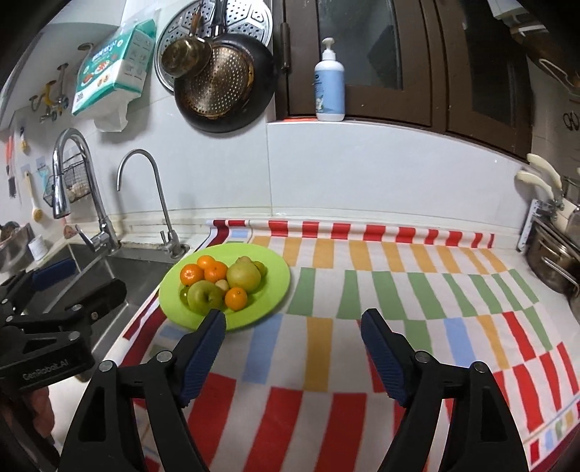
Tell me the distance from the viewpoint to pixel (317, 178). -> 445 mm.
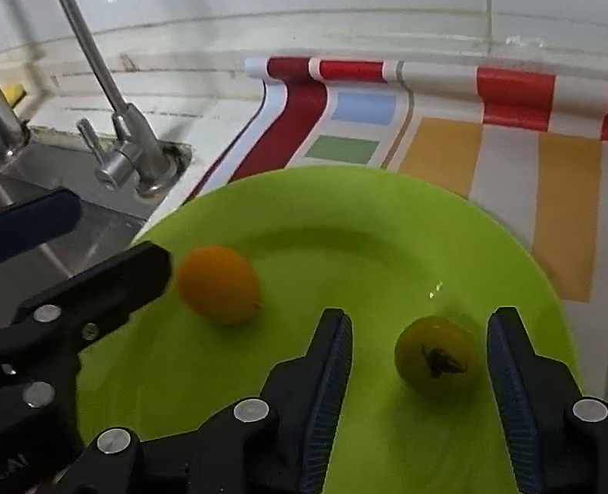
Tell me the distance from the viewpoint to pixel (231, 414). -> 84 mm.
